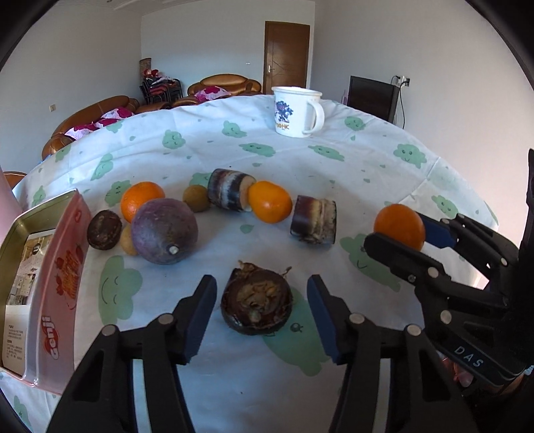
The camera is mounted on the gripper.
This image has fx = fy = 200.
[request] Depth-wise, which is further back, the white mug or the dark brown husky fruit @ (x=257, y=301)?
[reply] The white mug
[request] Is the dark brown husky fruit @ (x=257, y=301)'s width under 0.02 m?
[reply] No
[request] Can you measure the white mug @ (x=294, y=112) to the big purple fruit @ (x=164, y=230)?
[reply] 0.319 m
